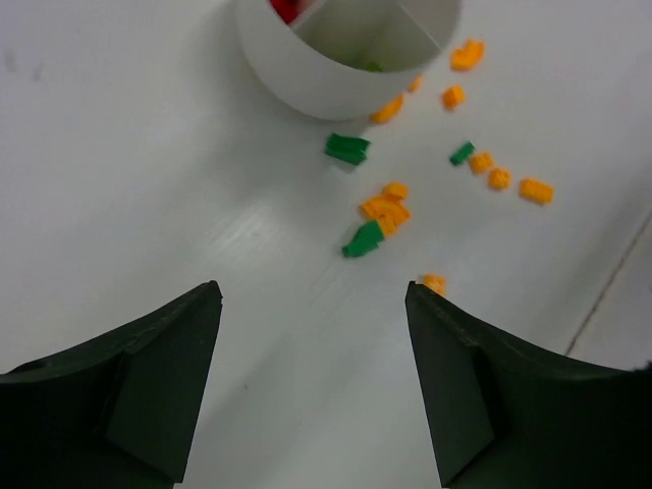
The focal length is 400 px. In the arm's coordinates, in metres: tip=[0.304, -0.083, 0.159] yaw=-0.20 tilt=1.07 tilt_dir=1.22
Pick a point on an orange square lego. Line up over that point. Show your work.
Orange square lego: pixel (499, 177)
Where the gripper would land: (265, 305)
Error right in the image ≈ 0.213 m
Error up in the image ≈ 0.116 m
Image right, in the arm's axes = (cos(yaw), sin(yaw)) = (cos(-0.20), sin(-0.20)) = (0.980, -0.199)
Image up, in the arm's axes = (-sin(yaw), cos(yaw)) = (0.199, 0.980)
Move = error right · image right + error up · image up = 0.213 · (0.980, -0.199) + 0.116 · (0.199, 0.980) = (0.232, 0.071) m
Target = tip + move = (0.304, -0.083) + (0.232, 0.071) = (0.536, -0.012) m
Distance to move = √(0.232² + 0.071²) = 0.243 m
Lined up before moving (within 0.02 m)? 0.243 ≥ 0.02, so no
